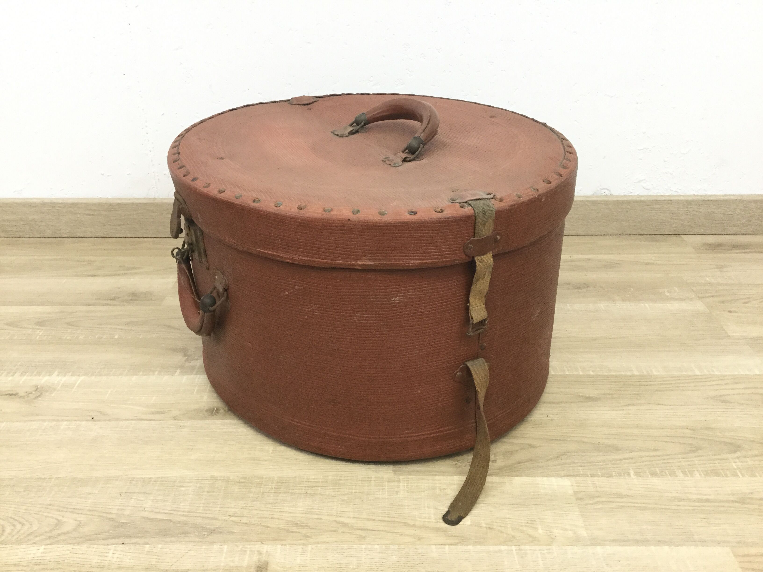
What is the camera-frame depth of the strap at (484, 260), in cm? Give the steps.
Edge pixels: (480, 199), (482, 320)
Actual size parallel to the image plane ≈ 12.2 cm
Apparent size = √((482 − 480)² + (320 − 199)²) = 121 px
Focal length ≈ 680 px
Depth = focal length × actual size / apparent size = 680 × 12.2 / 121 = 68.6 cm
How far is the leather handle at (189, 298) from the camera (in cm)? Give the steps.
Edge pixels: (183, 242), (197, 335)
Actual size parallel to the image plane ≈ 11.2 cm
Apparent size = √((197 − 183)² + (335 − 242)²) = 94 px
Depth = focal length × actual size / apparent size = 680 × 11.2 / 94 = 81.0 cm
